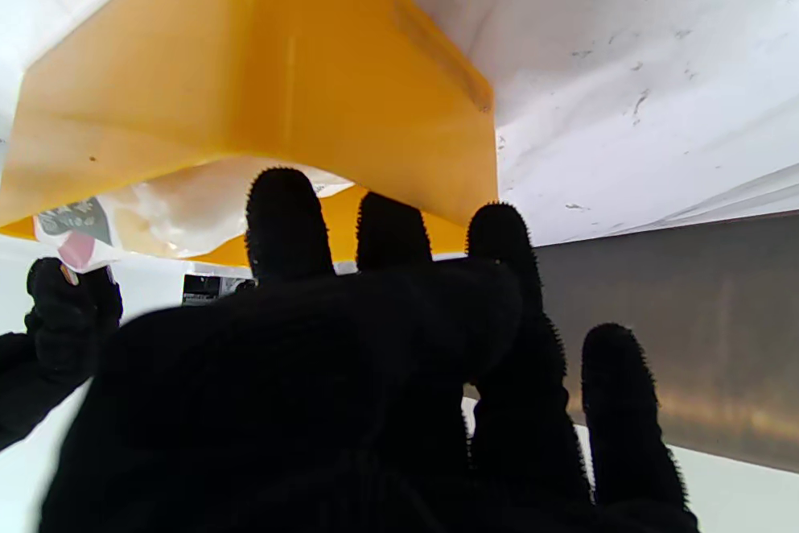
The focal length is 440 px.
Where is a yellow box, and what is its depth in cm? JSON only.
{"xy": [310, 75], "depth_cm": 9.4}
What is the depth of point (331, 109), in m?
0.100
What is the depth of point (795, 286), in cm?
31.2
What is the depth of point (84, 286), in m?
0.208
